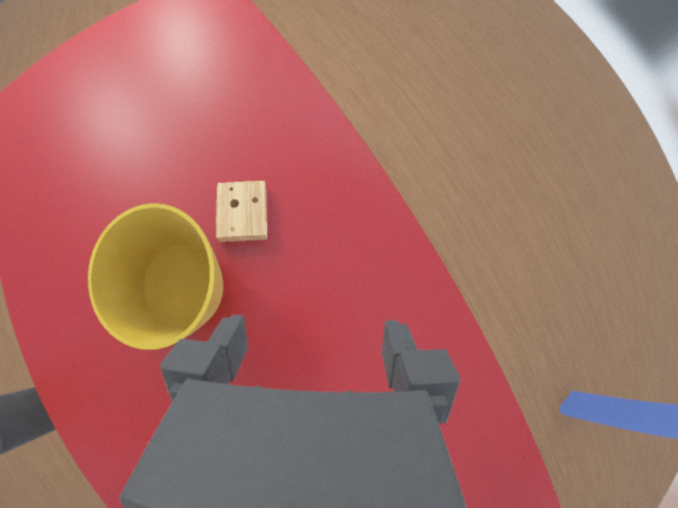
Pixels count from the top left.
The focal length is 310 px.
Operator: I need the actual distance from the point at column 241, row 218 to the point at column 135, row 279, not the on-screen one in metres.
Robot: 0.134
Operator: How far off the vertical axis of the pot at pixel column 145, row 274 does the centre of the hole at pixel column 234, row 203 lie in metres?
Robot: 0.106
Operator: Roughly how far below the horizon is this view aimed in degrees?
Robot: 75
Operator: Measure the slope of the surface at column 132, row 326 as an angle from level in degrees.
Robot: 83
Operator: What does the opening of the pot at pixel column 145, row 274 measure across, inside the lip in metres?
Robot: 0.113
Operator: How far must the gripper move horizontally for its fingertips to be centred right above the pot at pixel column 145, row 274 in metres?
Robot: 0.137
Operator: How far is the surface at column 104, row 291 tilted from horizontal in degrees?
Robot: 84
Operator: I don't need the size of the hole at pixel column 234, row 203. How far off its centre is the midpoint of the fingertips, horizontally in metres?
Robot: 0.147
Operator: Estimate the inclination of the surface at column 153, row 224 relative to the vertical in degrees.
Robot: 7
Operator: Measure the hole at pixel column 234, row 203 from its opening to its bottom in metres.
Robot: 0.017
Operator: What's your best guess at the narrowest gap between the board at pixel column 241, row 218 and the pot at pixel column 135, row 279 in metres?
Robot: 0.014
